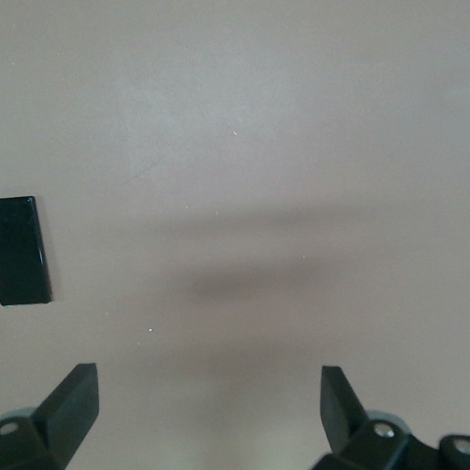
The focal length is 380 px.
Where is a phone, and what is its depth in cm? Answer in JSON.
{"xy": [11, 217], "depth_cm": 52.7}
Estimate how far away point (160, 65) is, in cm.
49.9
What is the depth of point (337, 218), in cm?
54.9
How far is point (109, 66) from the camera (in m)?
0.497
